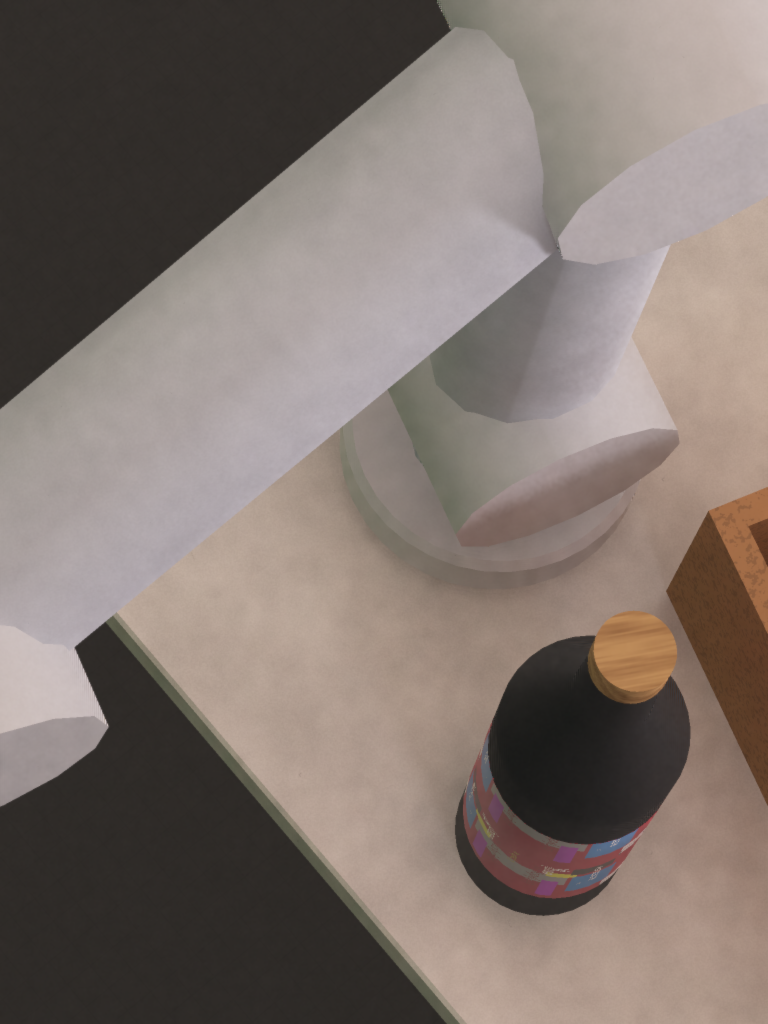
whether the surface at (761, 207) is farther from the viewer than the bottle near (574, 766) Yes.
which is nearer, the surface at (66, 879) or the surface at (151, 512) surface at (151, 512)
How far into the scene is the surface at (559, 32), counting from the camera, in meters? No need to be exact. 1.1
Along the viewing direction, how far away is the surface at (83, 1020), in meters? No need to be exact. 2.4
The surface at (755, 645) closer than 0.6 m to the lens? No.
